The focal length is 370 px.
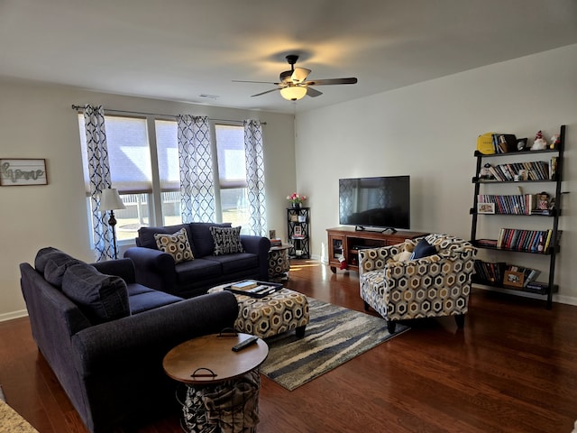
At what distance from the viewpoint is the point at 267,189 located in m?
6.61

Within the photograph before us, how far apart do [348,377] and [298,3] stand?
8.95 ft

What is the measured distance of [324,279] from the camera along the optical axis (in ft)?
17.7

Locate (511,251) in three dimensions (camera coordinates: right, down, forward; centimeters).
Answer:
(251, 39, 412)

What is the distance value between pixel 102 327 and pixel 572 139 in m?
4.59

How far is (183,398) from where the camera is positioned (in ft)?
7.73

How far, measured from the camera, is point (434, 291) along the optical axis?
3355 mm

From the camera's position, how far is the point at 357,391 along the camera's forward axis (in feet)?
8.23

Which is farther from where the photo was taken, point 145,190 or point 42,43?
point 145,190

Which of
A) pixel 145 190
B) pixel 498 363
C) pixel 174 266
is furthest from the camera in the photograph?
pixel 145 190

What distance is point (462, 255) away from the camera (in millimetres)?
3342

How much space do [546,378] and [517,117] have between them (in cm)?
289

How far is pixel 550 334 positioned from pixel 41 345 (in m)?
4.39

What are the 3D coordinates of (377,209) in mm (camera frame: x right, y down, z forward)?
(1273, -97, 5250)

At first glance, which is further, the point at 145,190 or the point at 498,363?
the point at 145,190

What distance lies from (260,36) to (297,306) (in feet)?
7.81

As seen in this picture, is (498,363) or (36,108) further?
(36,108)

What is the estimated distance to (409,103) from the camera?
16.8 feet

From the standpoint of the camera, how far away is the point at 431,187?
499 centimetres

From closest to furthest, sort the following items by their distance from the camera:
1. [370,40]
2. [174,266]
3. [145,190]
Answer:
[370,40]
[174,266]
[145,190]

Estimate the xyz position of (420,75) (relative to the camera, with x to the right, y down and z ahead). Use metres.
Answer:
(1.66, -1.77, 4.59)

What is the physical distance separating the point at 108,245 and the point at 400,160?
4.19m

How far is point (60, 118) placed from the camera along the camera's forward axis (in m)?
4.49
